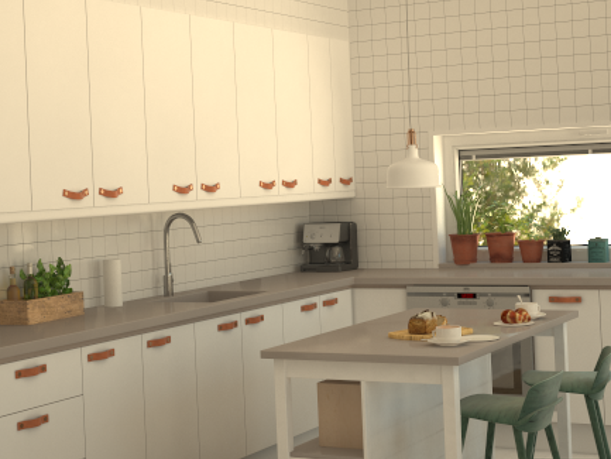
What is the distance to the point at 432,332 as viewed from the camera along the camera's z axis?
465 cm

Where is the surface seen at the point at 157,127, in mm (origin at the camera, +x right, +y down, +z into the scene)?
(-696, -478, 5874)

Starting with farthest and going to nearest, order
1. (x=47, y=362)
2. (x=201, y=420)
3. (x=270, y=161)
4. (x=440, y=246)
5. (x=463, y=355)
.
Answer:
(x=440, y=246)
(x=270, y=161)
(x=201, y=420)
(x=47, y=362)
(x=463, y=355)

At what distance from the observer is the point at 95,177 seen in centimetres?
547

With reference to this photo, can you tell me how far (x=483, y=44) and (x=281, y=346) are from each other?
311 cm

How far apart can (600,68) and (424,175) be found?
2.37m

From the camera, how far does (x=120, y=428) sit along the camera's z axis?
5.24 m

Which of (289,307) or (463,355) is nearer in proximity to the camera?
(463,355)

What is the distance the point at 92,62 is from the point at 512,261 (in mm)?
2992

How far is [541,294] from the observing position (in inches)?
259

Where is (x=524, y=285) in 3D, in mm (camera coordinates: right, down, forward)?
(1186, 305, 6785)

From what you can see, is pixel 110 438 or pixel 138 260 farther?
pixel 138 260

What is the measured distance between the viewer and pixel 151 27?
5845mm

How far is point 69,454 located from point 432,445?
144 cm

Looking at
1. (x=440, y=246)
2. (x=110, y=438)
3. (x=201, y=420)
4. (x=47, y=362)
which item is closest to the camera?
(x=47, y=362)

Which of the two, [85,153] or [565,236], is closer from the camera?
[85,153]

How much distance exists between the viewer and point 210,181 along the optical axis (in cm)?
627

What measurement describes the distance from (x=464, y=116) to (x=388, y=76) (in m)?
0.55

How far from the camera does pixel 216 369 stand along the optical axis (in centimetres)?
588

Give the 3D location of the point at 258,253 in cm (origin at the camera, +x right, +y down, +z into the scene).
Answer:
(-27, 14, 731)

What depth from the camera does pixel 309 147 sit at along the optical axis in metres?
7.18

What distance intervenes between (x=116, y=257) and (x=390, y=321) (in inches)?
58.5

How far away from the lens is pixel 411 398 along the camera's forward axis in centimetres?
491
